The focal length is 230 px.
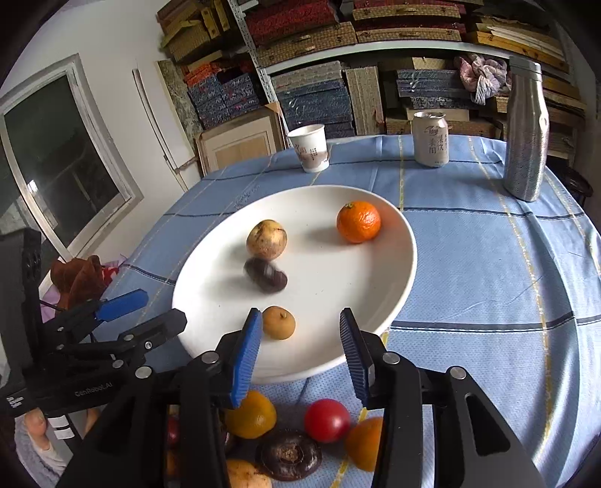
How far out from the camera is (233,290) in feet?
0.808

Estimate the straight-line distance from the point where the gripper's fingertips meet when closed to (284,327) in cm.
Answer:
5.0

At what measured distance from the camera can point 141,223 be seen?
3.682 feet

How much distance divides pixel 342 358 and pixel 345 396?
4.2cm

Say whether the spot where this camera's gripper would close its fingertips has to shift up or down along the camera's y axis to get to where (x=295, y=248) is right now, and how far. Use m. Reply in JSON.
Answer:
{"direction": "up", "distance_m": 0.045}

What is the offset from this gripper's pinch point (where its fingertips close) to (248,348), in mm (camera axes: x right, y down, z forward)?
(-23, 1, -43)

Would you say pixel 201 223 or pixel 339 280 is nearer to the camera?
pixel 339 280

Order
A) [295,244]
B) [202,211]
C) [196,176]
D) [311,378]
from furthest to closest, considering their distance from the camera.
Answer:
1. [196,176]
2. [202,211]
3. [295,244]
4. [311,378]

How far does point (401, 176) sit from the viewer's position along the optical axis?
33.5cm

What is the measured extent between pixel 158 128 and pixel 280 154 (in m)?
1.157

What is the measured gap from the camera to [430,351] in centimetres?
14.7

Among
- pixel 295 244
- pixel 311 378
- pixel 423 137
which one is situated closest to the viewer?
pixel 311 378

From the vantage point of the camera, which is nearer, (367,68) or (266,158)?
(266,158)

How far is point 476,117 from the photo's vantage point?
0.780m

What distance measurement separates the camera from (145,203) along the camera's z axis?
1139mm

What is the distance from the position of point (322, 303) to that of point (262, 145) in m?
1.235

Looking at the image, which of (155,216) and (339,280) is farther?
(155,216)

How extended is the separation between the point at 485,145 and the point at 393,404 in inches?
20.50

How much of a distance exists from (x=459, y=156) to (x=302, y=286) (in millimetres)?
392

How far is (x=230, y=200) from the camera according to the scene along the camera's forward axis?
1.480 ft

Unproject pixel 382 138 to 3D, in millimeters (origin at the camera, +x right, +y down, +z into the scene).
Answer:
(180, -263, 447)

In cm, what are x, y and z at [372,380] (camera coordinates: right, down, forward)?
(2.4, 4.2, 6.7)

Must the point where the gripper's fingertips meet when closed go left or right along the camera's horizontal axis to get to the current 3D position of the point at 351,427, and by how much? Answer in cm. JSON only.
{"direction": "right", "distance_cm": 3.3}

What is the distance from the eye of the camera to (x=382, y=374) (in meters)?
0.069

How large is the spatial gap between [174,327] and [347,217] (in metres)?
0.183

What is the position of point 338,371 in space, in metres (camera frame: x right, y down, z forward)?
(0.028, 0.089, 0.161)

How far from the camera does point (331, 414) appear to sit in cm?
11.7
